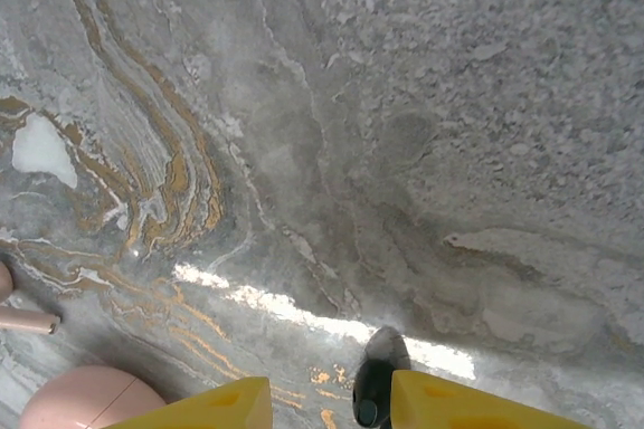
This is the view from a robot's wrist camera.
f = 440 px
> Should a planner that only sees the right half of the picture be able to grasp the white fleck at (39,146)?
No.
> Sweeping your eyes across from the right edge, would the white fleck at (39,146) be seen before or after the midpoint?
After.
